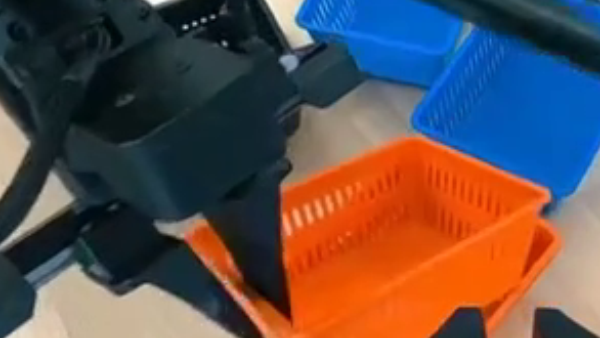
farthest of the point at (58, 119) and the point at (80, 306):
point at (80, 306)
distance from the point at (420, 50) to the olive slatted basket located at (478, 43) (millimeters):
no olive slatted basket in this image
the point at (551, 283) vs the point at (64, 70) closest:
point at (64, 70)
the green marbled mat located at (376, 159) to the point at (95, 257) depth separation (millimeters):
can't see any green marbled mat
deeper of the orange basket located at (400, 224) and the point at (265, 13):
point at (265, 13)
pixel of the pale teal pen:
no pale teal pen in this image
